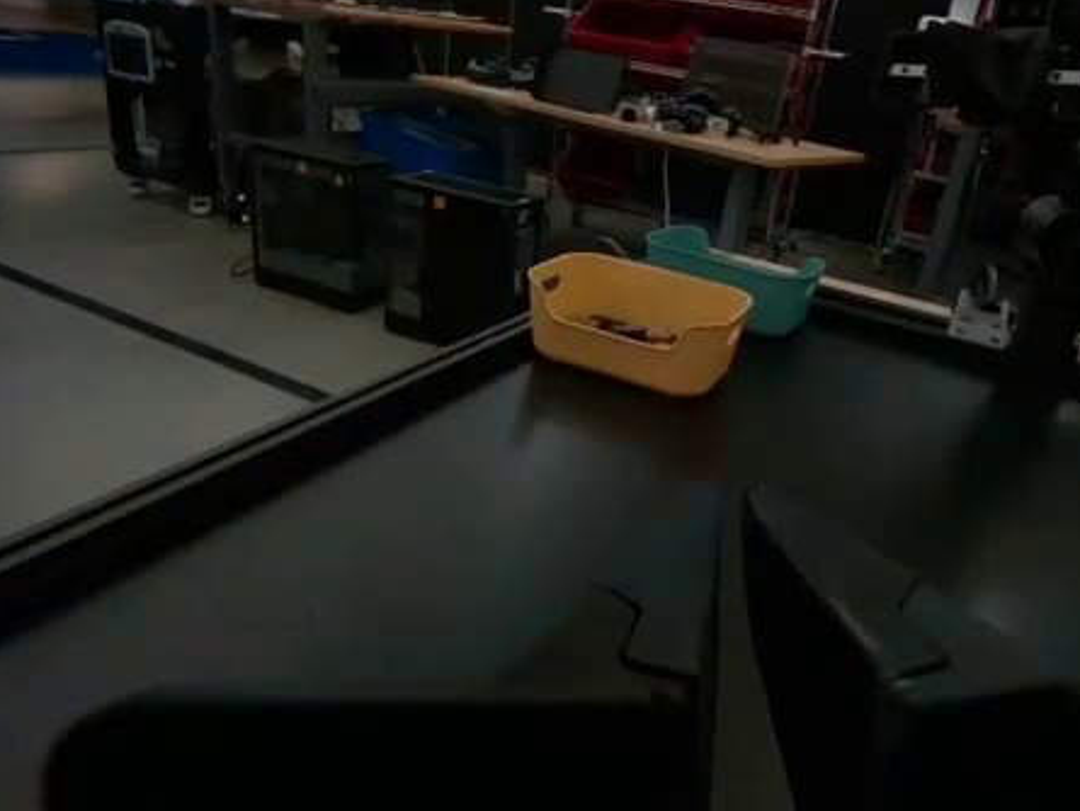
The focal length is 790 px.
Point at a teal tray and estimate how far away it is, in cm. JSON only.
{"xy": [782, 290], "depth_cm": 65.9}
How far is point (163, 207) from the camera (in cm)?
368.4
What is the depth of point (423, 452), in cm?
43.5
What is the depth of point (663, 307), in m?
0.619
